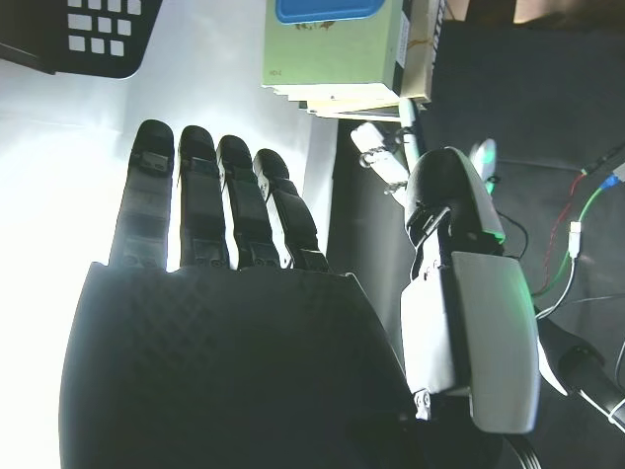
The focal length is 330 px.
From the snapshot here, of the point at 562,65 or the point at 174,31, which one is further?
the point at 562,65

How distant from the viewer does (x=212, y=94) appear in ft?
1.875

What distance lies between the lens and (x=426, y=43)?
423mm

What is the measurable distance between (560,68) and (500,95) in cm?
14.2

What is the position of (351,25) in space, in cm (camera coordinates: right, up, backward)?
(4.4, 23.6, -38.3)

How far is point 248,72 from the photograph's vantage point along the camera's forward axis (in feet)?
2.034

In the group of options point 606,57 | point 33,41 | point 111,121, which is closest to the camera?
point 33,41

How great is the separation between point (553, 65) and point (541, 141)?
0.599 ft

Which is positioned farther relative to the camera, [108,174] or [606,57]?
[606,57]

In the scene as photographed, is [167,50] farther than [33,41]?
Yes

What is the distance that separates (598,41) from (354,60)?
77.7 cm

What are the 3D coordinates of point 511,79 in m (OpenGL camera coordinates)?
(0.497, 0.387, -0.817)

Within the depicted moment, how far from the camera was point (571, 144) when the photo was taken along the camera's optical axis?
76.8 cm

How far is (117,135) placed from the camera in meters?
0.455

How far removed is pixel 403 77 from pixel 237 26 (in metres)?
0.314

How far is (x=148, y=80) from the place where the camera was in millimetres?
471

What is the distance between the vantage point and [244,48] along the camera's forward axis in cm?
59.2

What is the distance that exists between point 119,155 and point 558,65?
0.962 meters

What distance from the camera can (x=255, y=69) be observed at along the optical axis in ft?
2.072

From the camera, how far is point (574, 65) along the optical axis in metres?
0.767

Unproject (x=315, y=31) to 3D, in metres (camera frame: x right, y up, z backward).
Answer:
(0.004, 0.241, -0.403)

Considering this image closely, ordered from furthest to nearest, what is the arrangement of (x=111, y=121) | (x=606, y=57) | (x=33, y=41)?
(x=606, y=57)
(x=111, y=121)
(x=33, y=41)

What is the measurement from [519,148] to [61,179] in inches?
36.58
